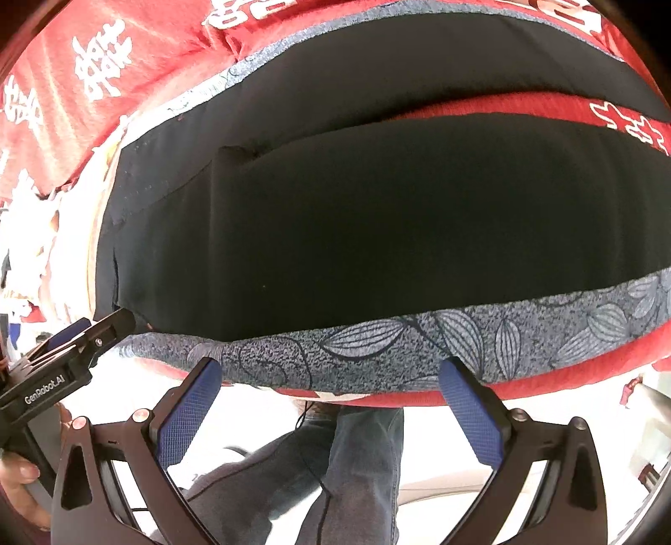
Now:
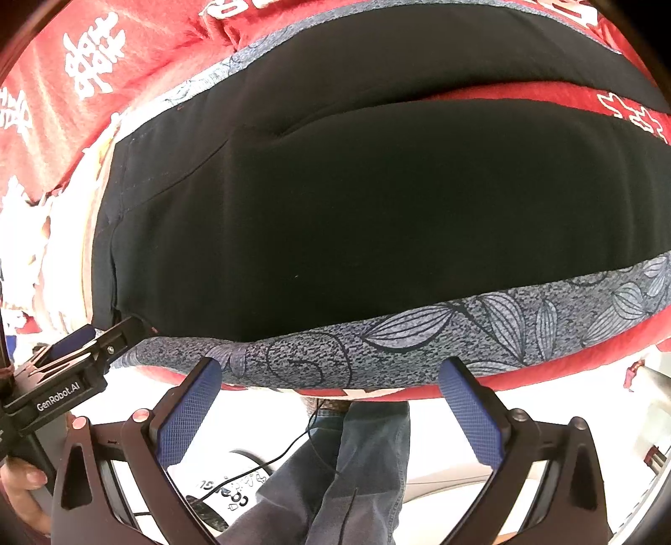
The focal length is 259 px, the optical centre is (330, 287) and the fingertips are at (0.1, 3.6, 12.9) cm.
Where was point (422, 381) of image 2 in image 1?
[378, 389]
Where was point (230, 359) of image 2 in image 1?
[210, 356]
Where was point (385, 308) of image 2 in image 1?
[345, 318]
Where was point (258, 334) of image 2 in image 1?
[234, 335]
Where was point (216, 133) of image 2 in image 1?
[212, 146]
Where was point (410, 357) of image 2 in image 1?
[363, 366]
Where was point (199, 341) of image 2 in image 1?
[186, 338]
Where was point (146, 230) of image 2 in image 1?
[146, 235]
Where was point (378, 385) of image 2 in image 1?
[338, 389]
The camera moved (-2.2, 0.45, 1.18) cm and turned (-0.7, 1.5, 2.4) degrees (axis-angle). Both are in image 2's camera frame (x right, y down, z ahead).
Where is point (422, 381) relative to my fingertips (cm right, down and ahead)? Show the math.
Match in image 1: (378, 389)
Lens distortion: too large to triangulate
Depth ≈ 11.9 cm
Right of the camera ≈ 4.7 cm
Down from the camera ≈ 4.8 cm
Offset = (right, down, depth) − fingertips = (4.7, 4.8, 11.9) − (0.1, 3.6, 12.9) = (4.6, 1.2, -1.0) cm
If I closed now, would that point be between the fingertips? maybe
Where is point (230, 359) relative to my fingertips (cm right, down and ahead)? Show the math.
Match in image 1: (210, 356)
Lens distortion: too large to triangulate
Depth ≈ 13.2 cm
Right of the camera ≈ -5.5 cm
Down from the camera ≈ 4.0 cm
Offset = (right, down, depth) − fingertips = (-5.5, 4.0, 13.2) − (0.1, 3.6, 12.9) = (-5.6, 0.4, 0.3) cm
If I closed now, would that point be between the fingertips? no
